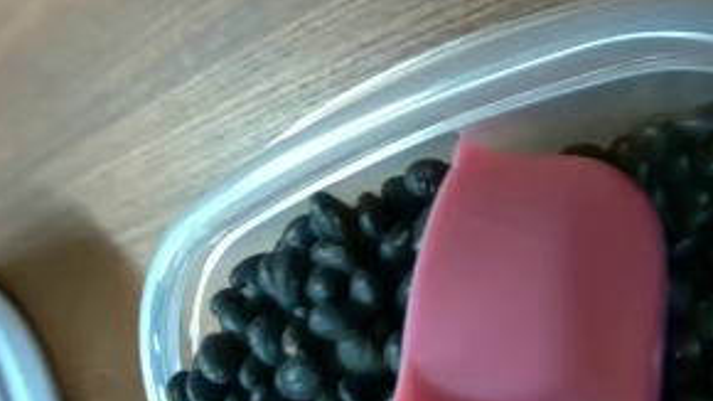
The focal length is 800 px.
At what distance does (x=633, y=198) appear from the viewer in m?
0.135

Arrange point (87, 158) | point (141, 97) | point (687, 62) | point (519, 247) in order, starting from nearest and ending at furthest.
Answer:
point (687, 62), point (519, 247), point (141, 97), point (87, 158)

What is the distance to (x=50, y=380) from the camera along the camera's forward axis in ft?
1.136

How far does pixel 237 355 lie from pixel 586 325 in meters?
0.075

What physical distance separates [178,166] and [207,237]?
11.9cm

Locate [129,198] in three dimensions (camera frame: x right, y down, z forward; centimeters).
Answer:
(-8.6, 0.0, 30.5)

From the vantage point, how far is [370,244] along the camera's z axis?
0.504 ft

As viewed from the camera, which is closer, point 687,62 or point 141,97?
point 687,62

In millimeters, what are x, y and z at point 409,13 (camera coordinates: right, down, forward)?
(14, -49, 215)

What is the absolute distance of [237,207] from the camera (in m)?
0.164

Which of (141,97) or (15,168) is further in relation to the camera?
(15,168)

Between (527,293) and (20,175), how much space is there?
0.289 meters

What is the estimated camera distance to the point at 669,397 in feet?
0.449

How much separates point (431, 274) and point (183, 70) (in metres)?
0.175

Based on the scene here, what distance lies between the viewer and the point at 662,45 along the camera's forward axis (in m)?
0.104

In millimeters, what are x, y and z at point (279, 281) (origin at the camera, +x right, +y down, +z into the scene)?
(-15, 16, 159)

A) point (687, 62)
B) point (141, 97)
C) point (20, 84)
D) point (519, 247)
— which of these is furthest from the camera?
point (20, 84)

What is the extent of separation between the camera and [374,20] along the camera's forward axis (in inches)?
8.77

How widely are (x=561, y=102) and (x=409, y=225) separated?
1.52 inches

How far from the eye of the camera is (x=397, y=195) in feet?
0.493

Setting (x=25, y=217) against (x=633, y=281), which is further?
(x=25, y=217)

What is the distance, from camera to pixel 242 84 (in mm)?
259

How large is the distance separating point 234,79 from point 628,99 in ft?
0.513
